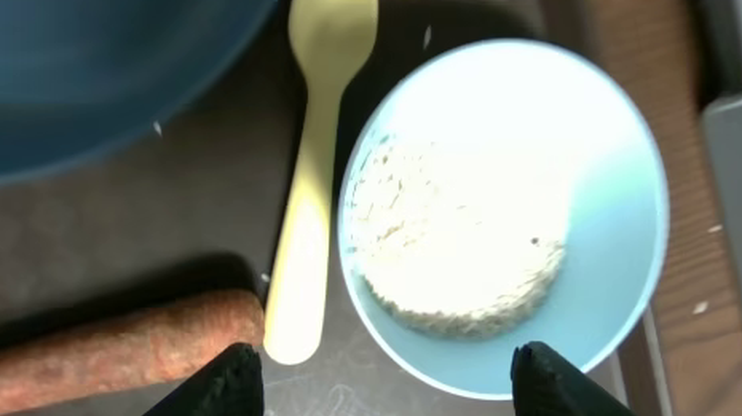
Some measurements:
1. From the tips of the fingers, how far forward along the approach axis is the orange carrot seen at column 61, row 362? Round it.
The orange carrot seen at column 61, row 362: 5 cm.
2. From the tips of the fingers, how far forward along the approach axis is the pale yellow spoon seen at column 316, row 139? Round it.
The pale yellow spoon seen at column 316, row 139: 11 cm.
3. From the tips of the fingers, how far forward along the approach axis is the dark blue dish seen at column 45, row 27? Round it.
The dark blue dish seen at column 45, row 27: 11 cm.
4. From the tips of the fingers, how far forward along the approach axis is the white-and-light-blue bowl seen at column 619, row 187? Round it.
The white-and-light-blue bowl seen at column 619, row 187: 11 cm.
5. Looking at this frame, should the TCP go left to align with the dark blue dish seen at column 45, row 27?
yes
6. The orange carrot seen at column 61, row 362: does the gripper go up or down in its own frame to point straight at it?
It's down in the gripper's frame.
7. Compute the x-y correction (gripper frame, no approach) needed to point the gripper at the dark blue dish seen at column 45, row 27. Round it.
Shift 12 cm left and 4 cm up.
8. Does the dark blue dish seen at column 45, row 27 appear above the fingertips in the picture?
Yes.
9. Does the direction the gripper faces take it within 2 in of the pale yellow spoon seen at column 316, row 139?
yes
